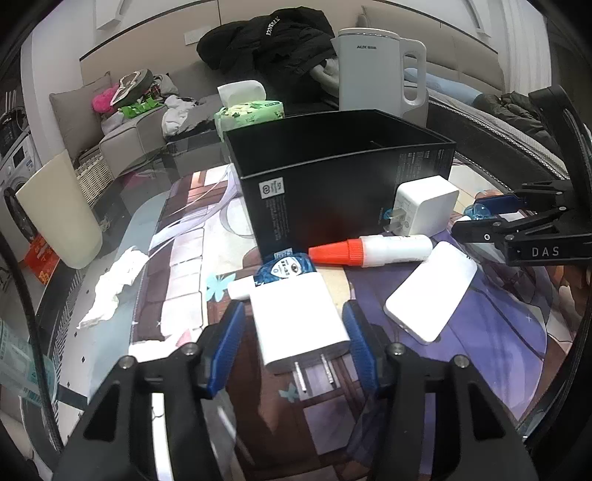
What's the camera depth reading for the white charger near (296, 322)? Give it in metres. No need to be exact. Digits only.
=> 0.10
Measure the flat white power bank near (431, 291) to the white charger near (296, 322), straight line. Give it in metres. No need to be exact. Digits only.
=> 0.09
At what distance from the camera does the point at (210, 162) appear? Give it in metres. No need to be exact. Digits only.
=> 0.33
Tell me how far it is between the orange-capped glue bottle near (374, 251) and the bigger white adapter near (426, 211). Give it in metres. No need to be exact. Digits only.
=> 0.05
Please determine how far apart the blue dropper bottle near (287, 268) and the black box near (333, 185) are. Give it in metres. No need to be exact. Digits only.
=> 0.06
What distance is the bigger white adapter near (426, 211) from the camera at? Give it in metres. No need to be exact. Digits only.
=> 0.14
